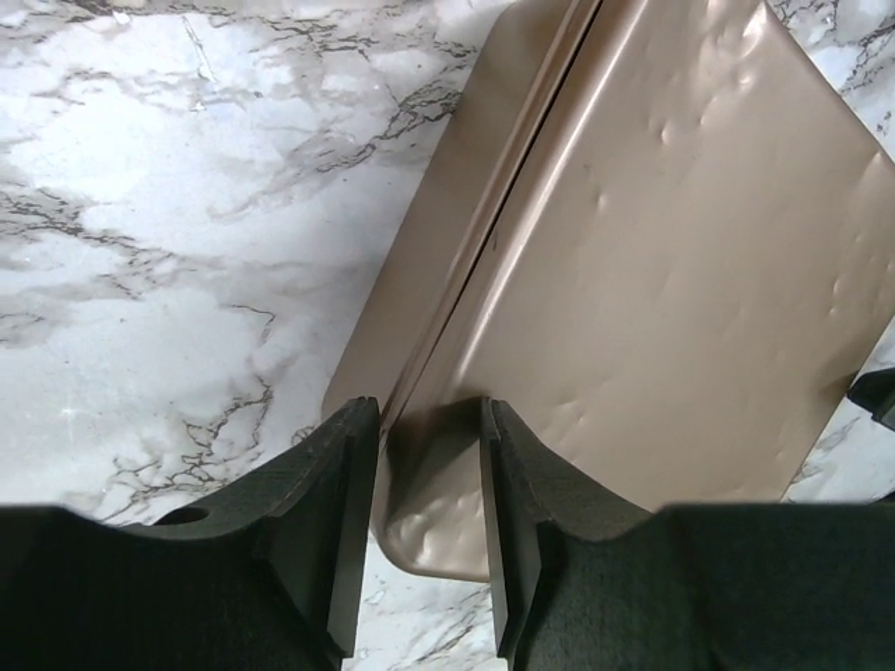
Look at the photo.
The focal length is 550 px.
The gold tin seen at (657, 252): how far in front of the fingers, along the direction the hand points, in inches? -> roughly 1.5 inches
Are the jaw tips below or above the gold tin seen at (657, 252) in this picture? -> below
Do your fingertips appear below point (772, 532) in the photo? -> no
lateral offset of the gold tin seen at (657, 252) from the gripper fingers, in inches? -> right: 2.6 inches
